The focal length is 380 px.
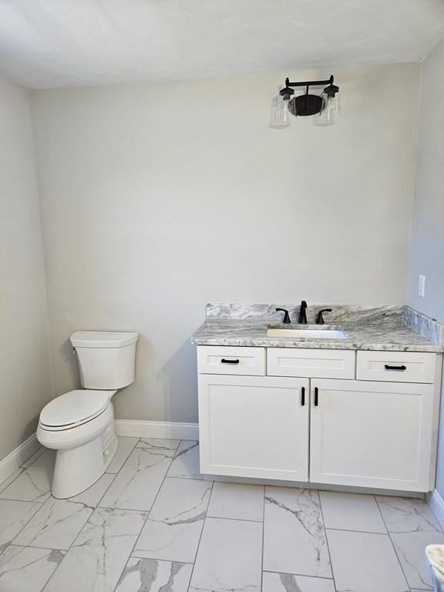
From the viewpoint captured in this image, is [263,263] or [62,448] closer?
[62,448]

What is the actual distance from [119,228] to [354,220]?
1514 millimetres

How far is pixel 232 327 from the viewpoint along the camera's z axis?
2279mm

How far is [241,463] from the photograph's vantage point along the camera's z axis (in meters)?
2.09

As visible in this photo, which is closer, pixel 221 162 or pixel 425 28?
pixel 425 28

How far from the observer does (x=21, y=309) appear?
243 cm

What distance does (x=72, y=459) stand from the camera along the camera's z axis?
82.7 inches

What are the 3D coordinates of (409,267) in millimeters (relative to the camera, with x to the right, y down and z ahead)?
(1141, -176, 2287)

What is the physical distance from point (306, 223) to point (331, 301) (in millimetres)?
519

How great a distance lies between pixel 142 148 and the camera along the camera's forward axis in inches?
96.2

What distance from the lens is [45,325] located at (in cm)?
268

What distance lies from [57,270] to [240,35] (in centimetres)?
184

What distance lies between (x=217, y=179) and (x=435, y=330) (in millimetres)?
1518

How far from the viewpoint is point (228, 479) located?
7.22 feet

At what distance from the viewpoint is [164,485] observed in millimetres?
2184

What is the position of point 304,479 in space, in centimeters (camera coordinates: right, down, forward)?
(45, 99, 203)

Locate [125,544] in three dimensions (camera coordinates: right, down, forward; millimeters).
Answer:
(-452, 1162, 1759)

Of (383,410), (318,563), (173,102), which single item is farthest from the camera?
(173,102)

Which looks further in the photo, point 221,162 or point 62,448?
point 221,162

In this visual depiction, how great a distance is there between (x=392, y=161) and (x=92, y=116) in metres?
1.91

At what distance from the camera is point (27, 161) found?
2465 millimetres

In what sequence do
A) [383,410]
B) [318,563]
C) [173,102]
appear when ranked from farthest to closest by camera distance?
[173,102]
[383,410]
[318,563]

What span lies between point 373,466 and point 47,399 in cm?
219
